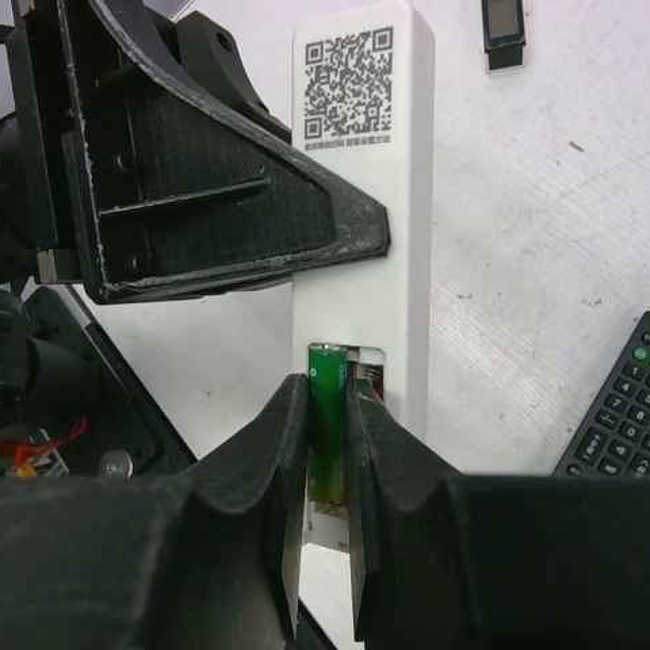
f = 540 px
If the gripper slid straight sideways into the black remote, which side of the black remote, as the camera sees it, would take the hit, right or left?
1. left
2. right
1
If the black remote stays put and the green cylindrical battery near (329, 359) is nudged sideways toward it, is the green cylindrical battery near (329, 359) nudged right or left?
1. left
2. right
2
